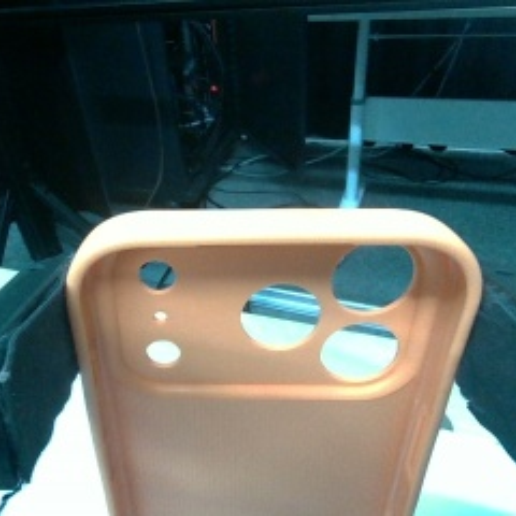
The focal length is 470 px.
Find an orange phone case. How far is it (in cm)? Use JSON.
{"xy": [239, 433], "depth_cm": 10.5}
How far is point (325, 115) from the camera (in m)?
1.97
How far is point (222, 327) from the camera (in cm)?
9.4
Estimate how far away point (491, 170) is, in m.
1.78
